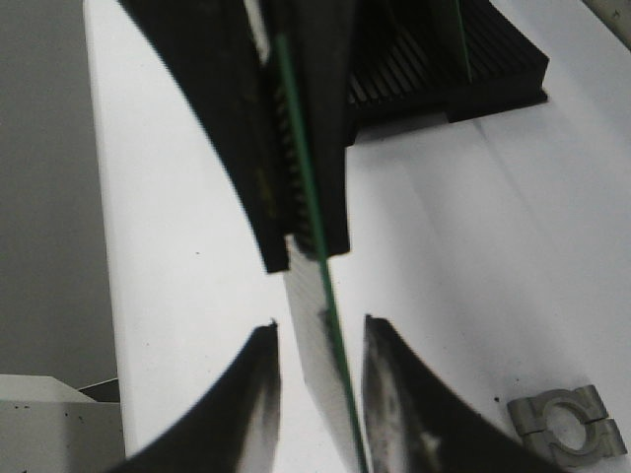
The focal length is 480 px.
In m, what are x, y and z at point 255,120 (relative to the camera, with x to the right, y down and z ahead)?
(-0.010, -0.018, 0.082)

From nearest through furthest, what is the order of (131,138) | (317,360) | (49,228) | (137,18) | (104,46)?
(137,18), (317,360), (131,138), (104,46), (49,228)

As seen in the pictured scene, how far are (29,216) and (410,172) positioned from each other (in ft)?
3.718

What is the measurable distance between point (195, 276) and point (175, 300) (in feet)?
0.067

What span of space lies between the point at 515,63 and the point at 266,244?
0.373m

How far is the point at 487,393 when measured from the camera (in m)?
0.293

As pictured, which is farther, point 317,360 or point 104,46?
point 104,46

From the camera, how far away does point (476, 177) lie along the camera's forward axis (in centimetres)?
38.1

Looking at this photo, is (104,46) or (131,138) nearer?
(131,138)

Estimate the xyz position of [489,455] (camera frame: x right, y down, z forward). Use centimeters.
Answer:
(2.3, 3.0, 6.3)

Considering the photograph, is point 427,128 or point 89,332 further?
point 89,332

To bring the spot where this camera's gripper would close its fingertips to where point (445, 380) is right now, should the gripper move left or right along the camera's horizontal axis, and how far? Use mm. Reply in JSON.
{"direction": "right", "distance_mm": 78}

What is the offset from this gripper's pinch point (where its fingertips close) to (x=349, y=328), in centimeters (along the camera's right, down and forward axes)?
(2.1, 3.5, 19.7)

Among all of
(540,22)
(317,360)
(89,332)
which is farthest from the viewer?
(89,332)

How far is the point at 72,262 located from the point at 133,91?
85.3cm

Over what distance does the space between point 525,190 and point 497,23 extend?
0.523 feet

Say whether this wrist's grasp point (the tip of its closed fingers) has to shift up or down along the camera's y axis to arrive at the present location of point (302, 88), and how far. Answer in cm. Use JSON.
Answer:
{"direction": "up", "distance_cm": 5.6}

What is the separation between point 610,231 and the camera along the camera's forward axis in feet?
1.168

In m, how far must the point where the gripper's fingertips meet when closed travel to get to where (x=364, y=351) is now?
0.015

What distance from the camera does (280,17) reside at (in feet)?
0.261

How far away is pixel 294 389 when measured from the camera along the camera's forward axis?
29.2cm

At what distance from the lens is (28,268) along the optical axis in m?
1.134

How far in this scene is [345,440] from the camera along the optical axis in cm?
13.6

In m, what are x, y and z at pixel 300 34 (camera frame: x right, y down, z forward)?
(-0.002, -0.032, 0.081)

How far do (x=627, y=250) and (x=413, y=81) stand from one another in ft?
0.652

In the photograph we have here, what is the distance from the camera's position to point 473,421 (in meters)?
0.073

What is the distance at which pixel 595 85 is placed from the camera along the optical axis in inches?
17.21
